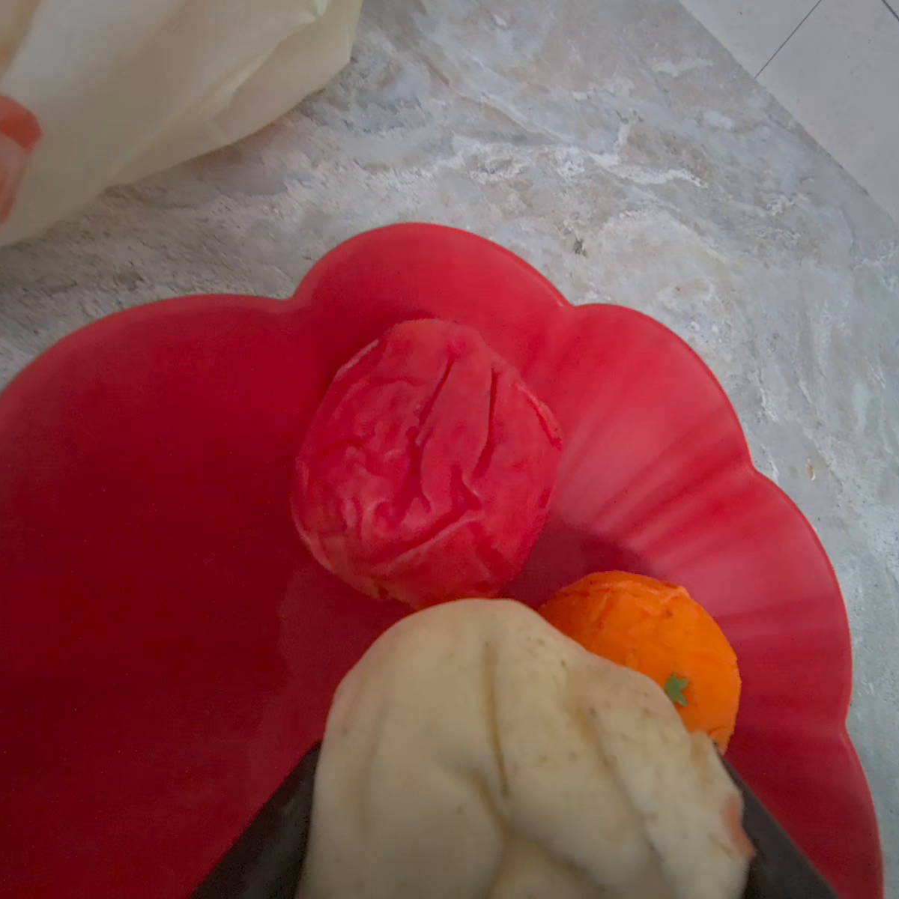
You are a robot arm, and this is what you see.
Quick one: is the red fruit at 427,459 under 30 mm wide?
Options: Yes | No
No

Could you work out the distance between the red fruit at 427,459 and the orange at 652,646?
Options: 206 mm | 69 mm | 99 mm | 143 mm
69 mm

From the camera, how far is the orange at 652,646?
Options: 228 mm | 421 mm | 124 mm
124 mm

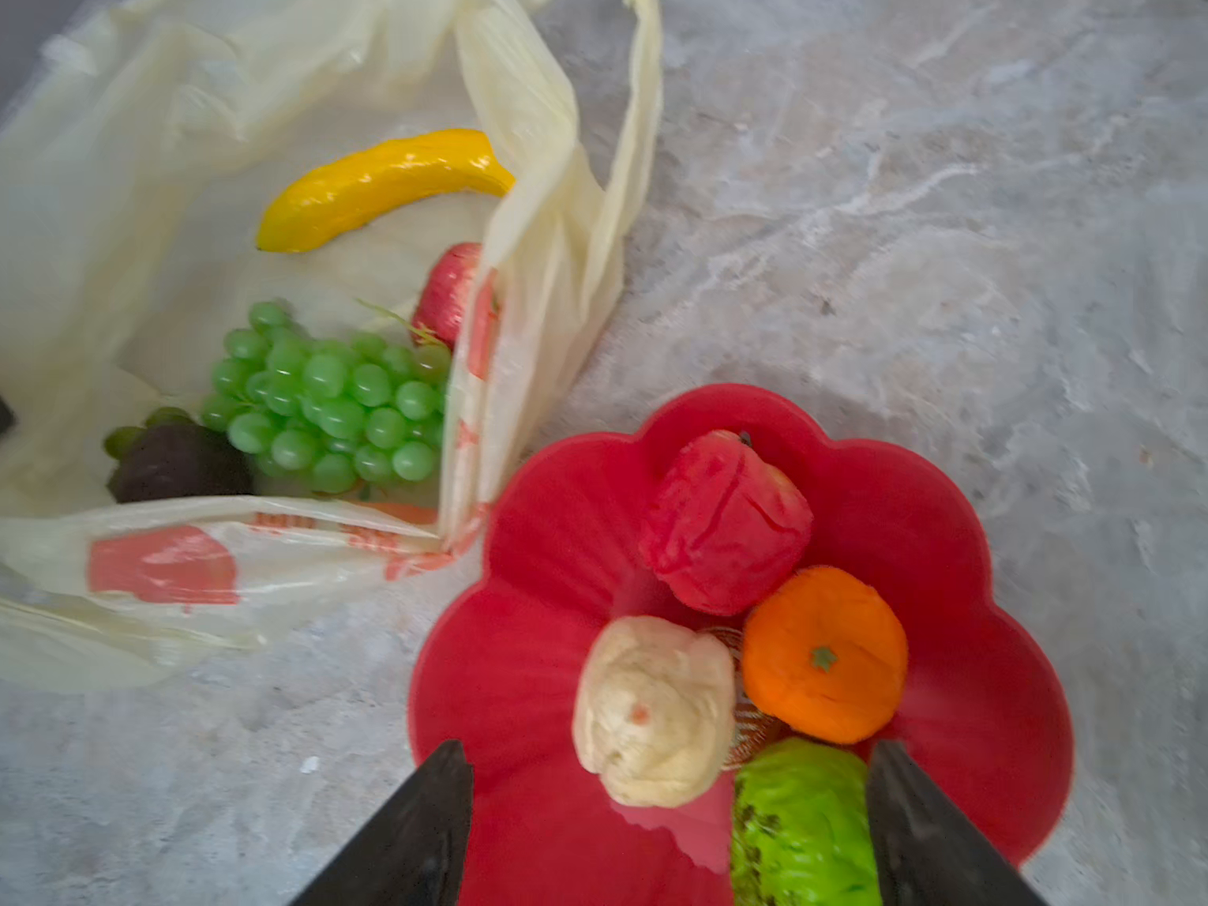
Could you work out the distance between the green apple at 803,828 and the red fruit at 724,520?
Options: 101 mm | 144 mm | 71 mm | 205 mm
101 mm

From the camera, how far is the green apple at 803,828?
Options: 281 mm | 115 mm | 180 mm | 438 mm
180 mm

